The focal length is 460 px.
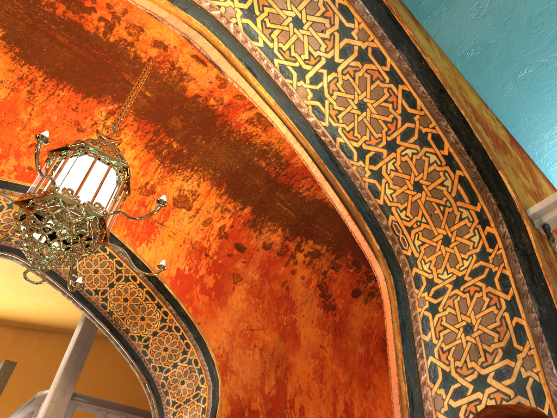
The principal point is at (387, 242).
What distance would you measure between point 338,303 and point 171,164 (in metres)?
2.66

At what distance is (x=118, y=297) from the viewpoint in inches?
184

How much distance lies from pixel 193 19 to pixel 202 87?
1327 mm

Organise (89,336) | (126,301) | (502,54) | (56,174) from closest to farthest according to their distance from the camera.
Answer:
(56,174) < (502,54) < (126,301) < (89,336)

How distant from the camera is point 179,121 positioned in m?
4.56

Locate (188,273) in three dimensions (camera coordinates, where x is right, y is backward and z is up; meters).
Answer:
(-2.03, -4.68, -0.32)

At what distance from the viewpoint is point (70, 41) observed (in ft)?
12.9

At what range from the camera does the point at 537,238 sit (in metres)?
2.78

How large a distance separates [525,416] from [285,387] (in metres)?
3.05

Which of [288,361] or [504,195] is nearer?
[504,195]

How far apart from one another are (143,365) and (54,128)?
2489 millimetres

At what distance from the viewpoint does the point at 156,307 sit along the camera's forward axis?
15.1 feet

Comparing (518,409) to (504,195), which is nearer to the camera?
(518,409)

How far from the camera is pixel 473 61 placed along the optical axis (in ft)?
11.8

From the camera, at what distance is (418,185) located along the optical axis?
331 centimetres

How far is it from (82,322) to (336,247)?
12.8 ft

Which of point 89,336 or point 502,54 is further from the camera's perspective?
point 89,336

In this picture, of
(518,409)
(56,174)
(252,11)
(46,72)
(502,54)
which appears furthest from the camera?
(46,72)

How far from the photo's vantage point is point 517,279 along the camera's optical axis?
8.89 ft

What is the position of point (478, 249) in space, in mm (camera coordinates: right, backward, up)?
(578, -3033, -44)

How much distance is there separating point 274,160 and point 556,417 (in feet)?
13.0

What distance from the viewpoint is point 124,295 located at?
15.3 ft

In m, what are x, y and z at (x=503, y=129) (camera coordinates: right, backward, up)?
(0.95, -3.92, 0.95)
